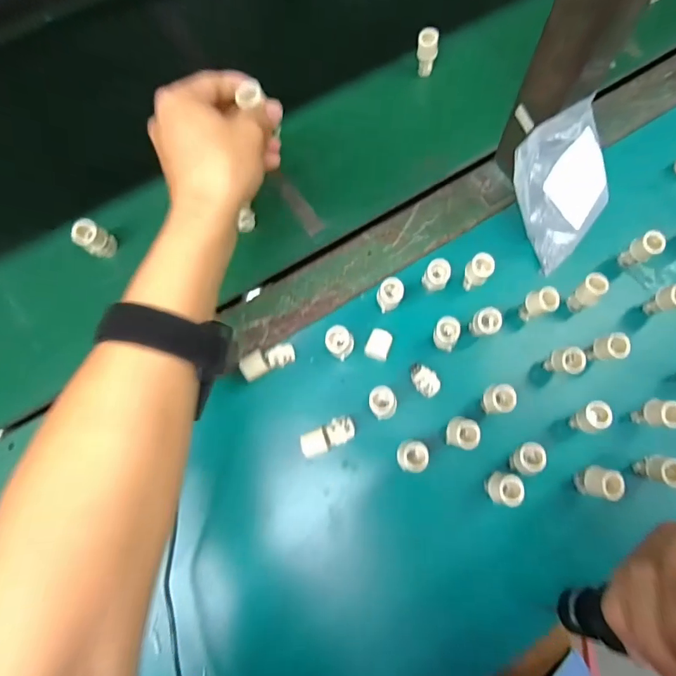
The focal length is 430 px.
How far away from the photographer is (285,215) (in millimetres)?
434

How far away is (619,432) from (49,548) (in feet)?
1.285

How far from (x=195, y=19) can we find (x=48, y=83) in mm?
252

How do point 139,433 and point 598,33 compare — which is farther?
point 598,33

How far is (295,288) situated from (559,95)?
0.835ft

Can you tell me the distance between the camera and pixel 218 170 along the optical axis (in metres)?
0.262

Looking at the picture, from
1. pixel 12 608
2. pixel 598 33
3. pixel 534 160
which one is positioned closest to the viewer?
pixel 12 608

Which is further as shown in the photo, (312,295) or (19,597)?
(312,295)

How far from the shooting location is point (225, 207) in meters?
0.262

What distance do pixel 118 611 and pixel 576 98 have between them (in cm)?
41.9

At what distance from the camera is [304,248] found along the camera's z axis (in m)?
0.442

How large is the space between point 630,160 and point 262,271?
0.383 metres

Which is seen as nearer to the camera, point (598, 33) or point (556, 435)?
point (598, 33)

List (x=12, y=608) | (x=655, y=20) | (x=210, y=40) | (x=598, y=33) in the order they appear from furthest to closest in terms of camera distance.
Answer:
1. (x=210, y=40)
2. (x=655, y=20)
3. (x=598, y=33)
4. (x=12, y=608)

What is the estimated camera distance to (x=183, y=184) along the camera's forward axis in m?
0.259

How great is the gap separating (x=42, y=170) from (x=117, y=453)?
2.321 ft

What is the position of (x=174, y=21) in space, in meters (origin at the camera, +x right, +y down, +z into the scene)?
(-0.208, -0.414, 0.591)

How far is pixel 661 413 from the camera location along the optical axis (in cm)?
31.0

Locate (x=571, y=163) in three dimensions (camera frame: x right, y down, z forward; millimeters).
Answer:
(200, -148, 352)

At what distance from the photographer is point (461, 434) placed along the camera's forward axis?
0.323 metres

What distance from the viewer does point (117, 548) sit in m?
0.201

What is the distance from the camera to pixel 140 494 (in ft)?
0.698

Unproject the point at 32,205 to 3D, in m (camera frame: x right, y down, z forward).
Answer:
(-0.484, -0.213, 0.742)
